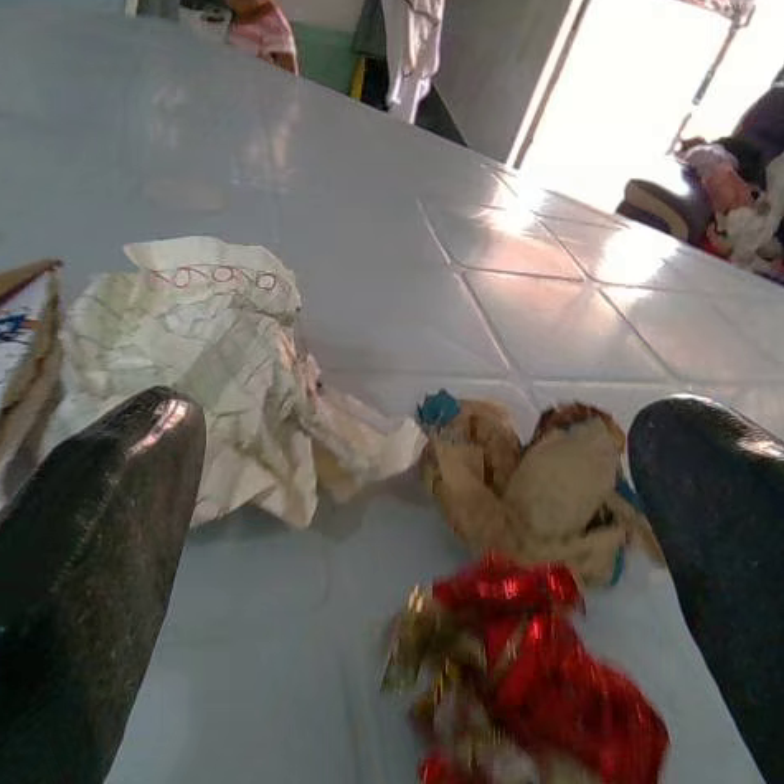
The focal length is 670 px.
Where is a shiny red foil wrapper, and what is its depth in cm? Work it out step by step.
Location: (553, 697)
Endpoints: (492, 717), (590, 655)
Apparent span = √((590 - 492)² + (717 - 655)²) = 116 px
Real span ≈ 2.4 cm
Distance = focal length × real span / apparent span = 670 × 2.4 / 116 = 13.9 cm
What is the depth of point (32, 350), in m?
0.204
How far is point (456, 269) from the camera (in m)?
0.403
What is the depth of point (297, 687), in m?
0.157
